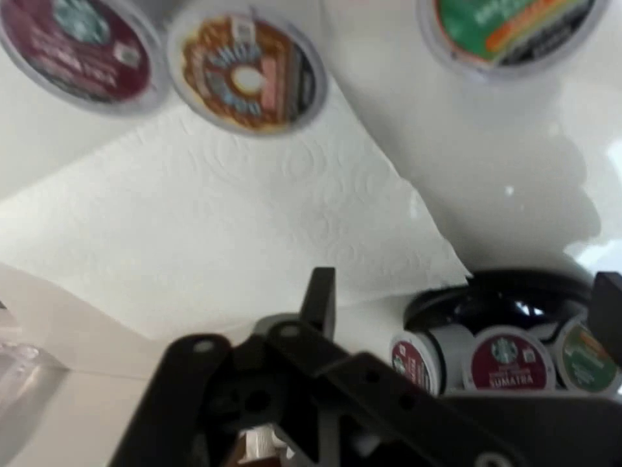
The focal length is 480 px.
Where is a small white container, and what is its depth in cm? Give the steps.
Location: (82, 44)
Edge pixels: (10, 57), (164, 57)
Apparent span = 164 - 10 = 154 px
Real span ≈ 4.8 cm
Depth = focal length × real span / apparent span = 480 × 4.8 / 154 = 15.0 cm
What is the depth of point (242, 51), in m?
0.14
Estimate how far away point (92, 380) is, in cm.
52.6
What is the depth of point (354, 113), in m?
0.21
